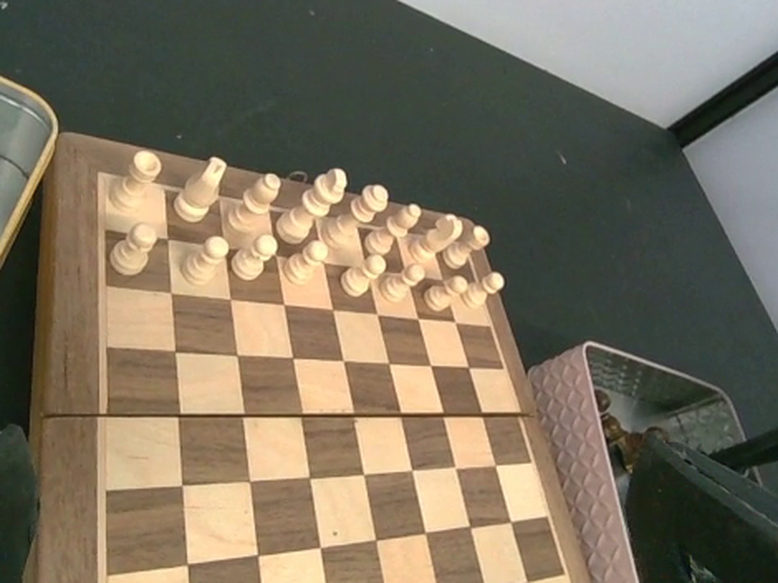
To grasp the dark square located at (146, 519), the gripper must open about 3.0 cm.
The distance from the camera to the board located at (285, 461) is 29.3 cm.
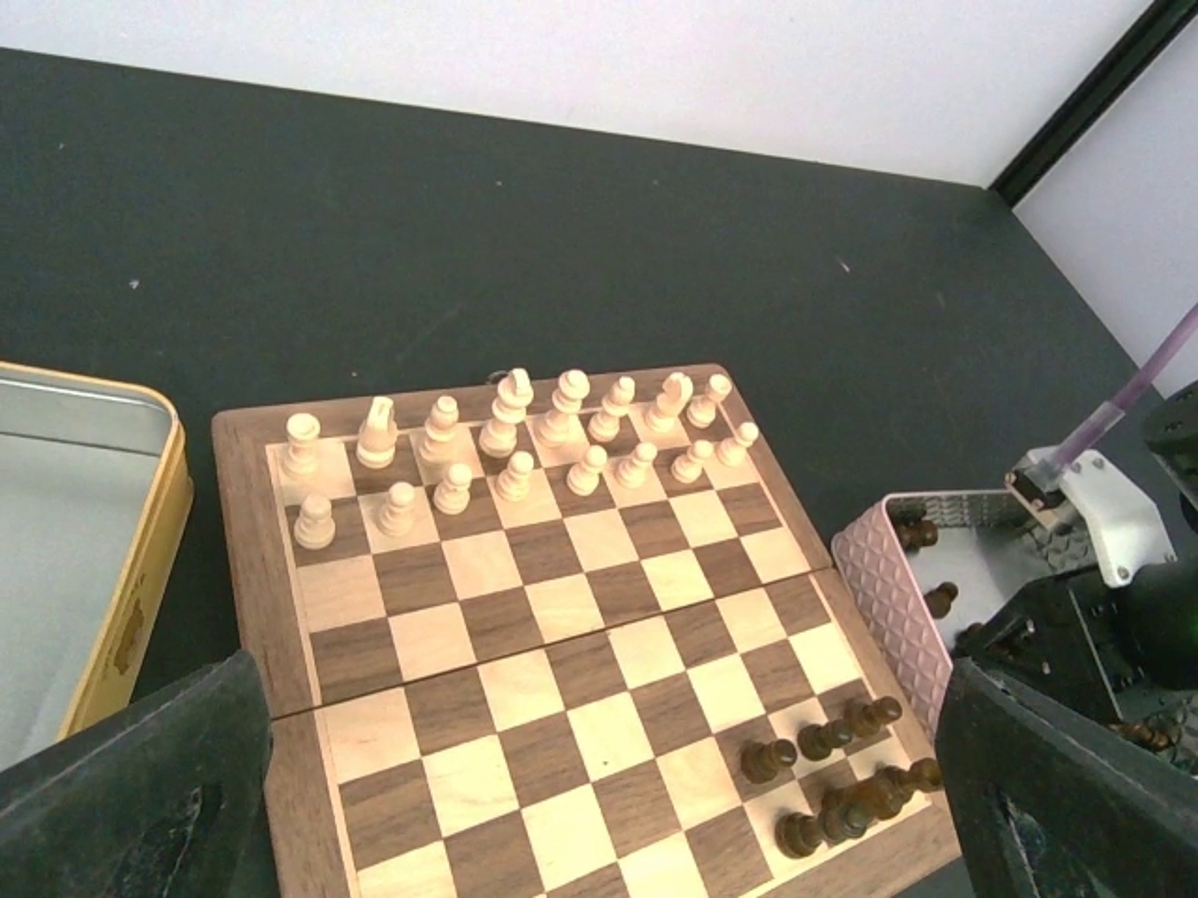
The distance from the camera to the dark square located at (356, 655) is 29.0 cm.
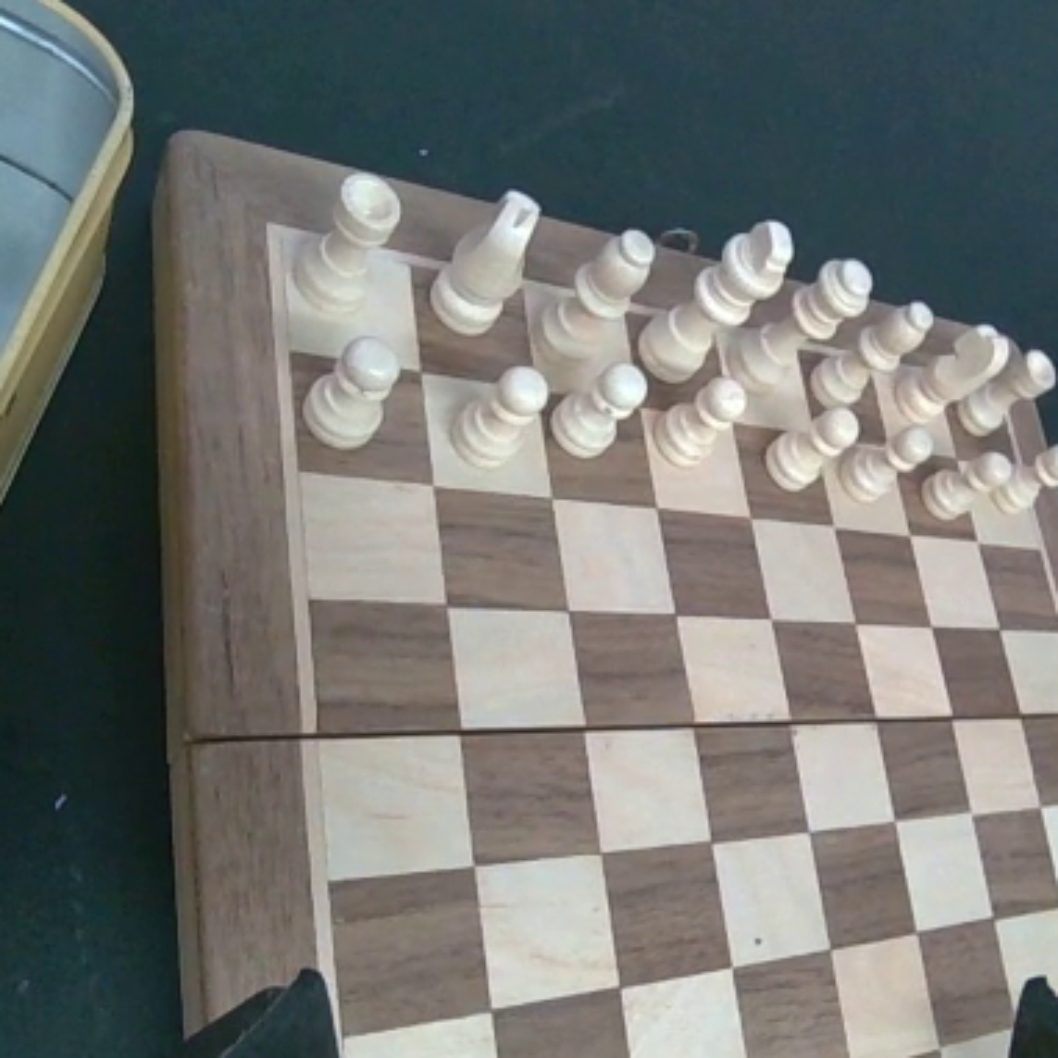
The distance from the camera to the board located at (676, 803) is 26.0 cm.
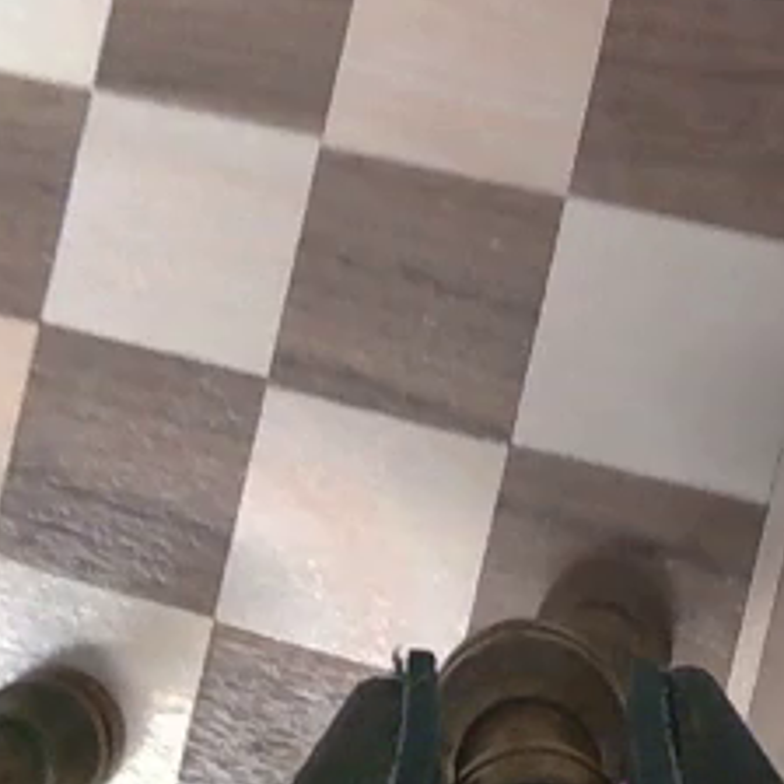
The distance from the camera to the dark square located at (421, 267) is 16.4 cm.
